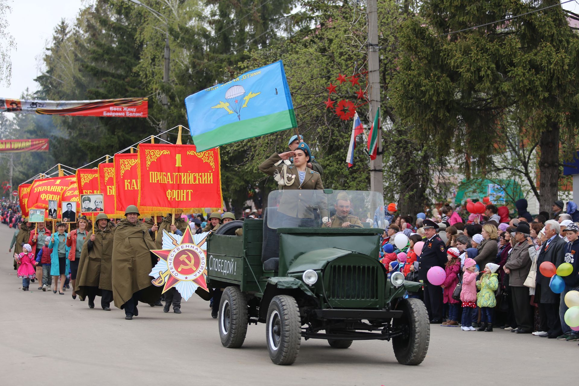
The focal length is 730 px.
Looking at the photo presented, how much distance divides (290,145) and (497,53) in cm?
824

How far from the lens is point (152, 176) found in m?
16.7

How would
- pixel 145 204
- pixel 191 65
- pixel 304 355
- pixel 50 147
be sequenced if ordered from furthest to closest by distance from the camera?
pixel 50 147
pixel 191 65
pixel 145 204
pixel 304 355

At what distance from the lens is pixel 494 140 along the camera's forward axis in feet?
57.8

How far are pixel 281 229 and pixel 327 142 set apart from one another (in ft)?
47.6

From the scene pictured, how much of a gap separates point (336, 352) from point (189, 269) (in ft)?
14.9

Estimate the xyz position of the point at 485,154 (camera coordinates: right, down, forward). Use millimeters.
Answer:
(4624, -909, 17375)

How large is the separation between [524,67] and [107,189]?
13.4 meters

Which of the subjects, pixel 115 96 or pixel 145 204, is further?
pixel 115 96

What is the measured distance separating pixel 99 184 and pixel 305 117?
22.2 feet

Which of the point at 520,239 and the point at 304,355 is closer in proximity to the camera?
the point at 304,355

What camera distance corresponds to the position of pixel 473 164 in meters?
19.0

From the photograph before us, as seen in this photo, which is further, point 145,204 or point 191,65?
point 191,65

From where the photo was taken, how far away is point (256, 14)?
39062mm

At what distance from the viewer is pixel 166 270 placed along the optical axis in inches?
521

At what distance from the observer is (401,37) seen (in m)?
17.6

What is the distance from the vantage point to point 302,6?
3134cm

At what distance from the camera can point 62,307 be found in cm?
1483

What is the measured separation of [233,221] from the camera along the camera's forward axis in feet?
37.0

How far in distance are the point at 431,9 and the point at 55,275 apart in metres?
11.5

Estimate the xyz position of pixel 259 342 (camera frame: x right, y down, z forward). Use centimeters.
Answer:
(-43, 212, 1042)

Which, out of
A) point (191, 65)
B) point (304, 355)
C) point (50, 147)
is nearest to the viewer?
point (304, 355)

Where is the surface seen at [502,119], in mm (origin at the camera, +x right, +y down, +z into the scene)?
(5356, -1849, 18500)
